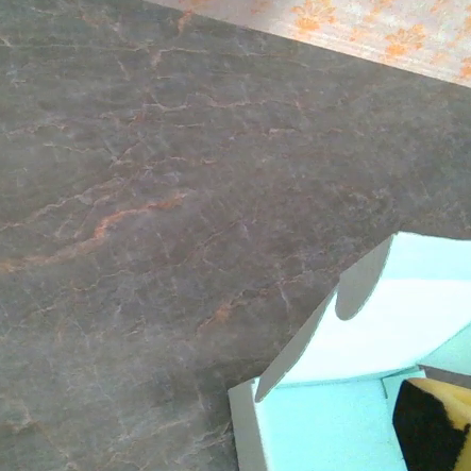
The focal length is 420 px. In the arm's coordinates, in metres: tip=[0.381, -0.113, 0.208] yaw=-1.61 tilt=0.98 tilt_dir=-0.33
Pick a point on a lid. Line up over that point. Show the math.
Lid: pixel (405, 301)
Where the gripper would land: (68, 436)
Error right in the picture ≈ 0.163 m
Error up in the picture ≈ 0.067 m
Picture right, in the arm's axes = (cos(yaw), sin(yaw)) = (cos(-1.61), sin(-1.61)) = (-0.039, -0.999)
Picture up, in the arm's axes = (-sin(yaw), cos(yaw)) = (0.999, -0.039)
Move = error right × picture right + error up × picture up = 0.163 × (-0.039, -0.999) + 0.067 × (0.999, -0.039) = (0.061, -0.165) m
New position = tip + move = (0.381, -0.113) + (0.061, -0.165) = (0.442, -0.278) m
Length of the move = √(0.061² + (-0.165)²) = 0.176 m
Lined up before moving (within 0.02 m)? 0.176 ≥ 0.02, so no
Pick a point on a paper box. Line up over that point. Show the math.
Paper box: pixel (426, 301)
Where the gripper would land: (68, 436)
Error right in the picture ≈ 0.179 m
Error up in the picture ≈ 0.068 m
Picture right, in the arm's axes = (cos(yaw), sin(yaw)) = (cos(-1.61), sin(-1.61)) = (-0.039, -0.999)
Picture up, in the arm's axes = (-sin(yaw), cos(yaw)) = (0.999, -0.039)
Move = error right × picture right + error up × picture up = 0.179 × (-0.039, -0.999) + 0.068 × (0.999, -0.039) = (0.061, -0.181) m
New position = tip + move = (0.381, -0.113) + (0.061, -0.181) = (0.442, -0.294) m
Length of the move = √(0.061² + (-0.181)²) = 0.191 m
Lined up before moving (within 0.02 m)? 0.191 ≥ 0.02, so no
